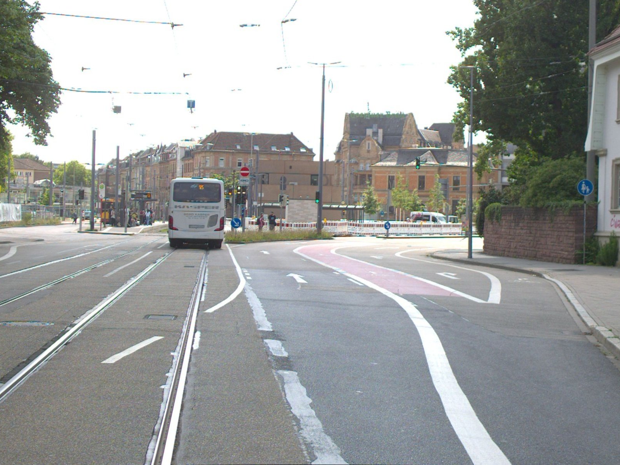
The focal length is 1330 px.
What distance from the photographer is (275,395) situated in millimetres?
11514

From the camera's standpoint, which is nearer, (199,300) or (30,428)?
(30,428)

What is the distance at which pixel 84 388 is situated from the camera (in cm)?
1145

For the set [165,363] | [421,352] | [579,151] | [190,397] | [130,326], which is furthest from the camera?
[579,151]

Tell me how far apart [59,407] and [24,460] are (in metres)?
2.34

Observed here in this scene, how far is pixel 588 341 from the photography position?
19898mm

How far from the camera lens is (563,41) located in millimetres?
62216

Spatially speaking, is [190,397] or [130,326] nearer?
[190,397]

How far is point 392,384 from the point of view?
12856 mm

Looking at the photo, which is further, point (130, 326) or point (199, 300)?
point (199, 300)

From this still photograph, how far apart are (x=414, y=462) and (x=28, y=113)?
192 feet

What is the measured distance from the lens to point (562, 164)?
5595cm

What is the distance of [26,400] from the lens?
1065 cm

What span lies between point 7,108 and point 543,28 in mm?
25267

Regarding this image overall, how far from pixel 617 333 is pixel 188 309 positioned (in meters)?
6.62

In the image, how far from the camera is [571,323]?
23.5 meters

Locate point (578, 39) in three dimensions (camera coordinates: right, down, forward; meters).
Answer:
(12.38, -8.83, 61.40)

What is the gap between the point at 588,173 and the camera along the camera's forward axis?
182 feet

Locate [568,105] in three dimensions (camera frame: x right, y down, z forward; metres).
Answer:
(12.38, -6.05, 63.69)

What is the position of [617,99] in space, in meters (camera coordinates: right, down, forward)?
(11.57, -5.00, 50.13)

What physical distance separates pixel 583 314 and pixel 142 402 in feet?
54.4

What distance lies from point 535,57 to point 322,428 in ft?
174

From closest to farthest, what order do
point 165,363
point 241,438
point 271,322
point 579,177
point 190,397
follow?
1. point 241,438
2. point 190,397
3. point 165,363
4. point 271,322
5. point 579,177
